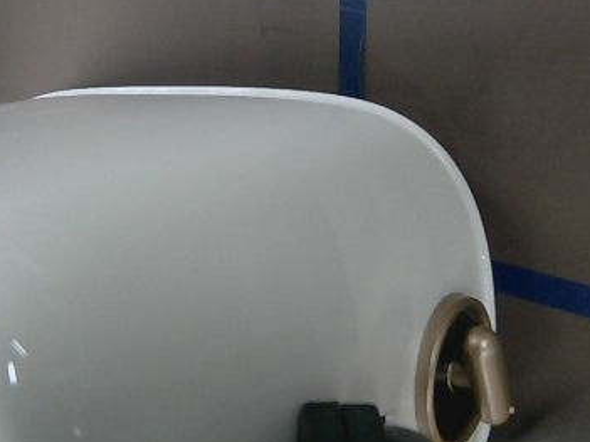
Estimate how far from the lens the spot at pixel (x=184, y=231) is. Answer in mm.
roughly 151 millimeters
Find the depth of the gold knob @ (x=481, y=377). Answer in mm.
roughly 192 millimeters
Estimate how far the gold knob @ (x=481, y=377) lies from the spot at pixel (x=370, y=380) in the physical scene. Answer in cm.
roughly 3.4 centimeters
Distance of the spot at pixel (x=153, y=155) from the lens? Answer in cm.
roughly 16.9 centimeters
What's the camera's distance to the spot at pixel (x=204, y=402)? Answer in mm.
roughly 141 millimeters
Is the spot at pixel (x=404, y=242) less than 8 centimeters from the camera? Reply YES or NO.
NO
